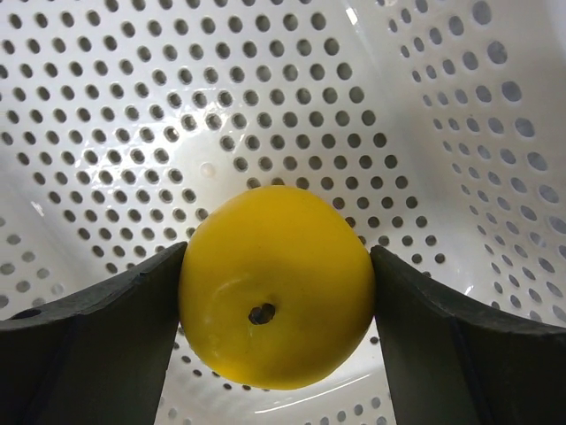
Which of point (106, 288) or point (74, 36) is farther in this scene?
point (74, 36)

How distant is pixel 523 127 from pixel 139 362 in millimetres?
133

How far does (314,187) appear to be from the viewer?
175 mm

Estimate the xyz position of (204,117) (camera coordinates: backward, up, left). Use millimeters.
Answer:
(-167, 45, 41)

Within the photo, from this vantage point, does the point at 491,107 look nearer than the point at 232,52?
Yes

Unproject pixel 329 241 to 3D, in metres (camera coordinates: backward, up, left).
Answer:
(-0.119, -0.010, -0.014)

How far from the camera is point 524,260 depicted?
0.138 m

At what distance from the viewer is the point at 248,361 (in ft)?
0.375

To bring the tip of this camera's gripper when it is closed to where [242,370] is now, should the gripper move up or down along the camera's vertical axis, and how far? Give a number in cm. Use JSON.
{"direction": "down", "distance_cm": 3.5}

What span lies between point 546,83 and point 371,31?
0.077 metres

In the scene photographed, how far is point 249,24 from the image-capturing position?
6.02 inches

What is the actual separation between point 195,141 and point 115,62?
51 millimetres

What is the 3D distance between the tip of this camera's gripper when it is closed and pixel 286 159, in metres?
0.049

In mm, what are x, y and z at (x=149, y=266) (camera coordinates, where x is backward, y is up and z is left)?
(-116, -19, 47)

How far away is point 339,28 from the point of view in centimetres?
15.0

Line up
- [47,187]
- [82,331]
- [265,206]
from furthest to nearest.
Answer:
[47,187], [265,206], [82,331]

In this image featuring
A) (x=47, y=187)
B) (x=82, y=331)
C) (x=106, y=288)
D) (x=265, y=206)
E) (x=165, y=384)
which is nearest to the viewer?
(x=82, y=331)

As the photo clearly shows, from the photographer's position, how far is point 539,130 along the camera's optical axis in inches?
3.78

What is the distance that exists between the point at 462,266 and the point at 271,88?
5.25 inches

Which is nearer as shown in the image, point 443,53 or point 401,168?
point 443,53

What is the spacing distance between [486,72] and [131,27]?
147 millimetres

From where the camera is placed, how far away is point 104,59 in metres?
0.160

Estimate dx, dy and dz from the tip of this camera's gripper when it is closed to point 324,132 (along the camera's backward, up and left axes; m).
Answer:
(-0.017, 0.056, -0.022)

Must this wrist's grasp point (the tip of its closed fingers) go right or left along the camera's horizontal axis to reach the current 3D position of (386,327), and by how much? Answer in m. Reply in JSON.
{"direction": "right", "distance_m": 0.039}

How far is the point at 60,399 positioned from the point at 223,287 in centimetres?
5.2

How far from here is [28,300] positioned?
17.3cm

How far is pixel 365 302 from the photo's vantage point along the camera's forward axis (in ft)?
0.397
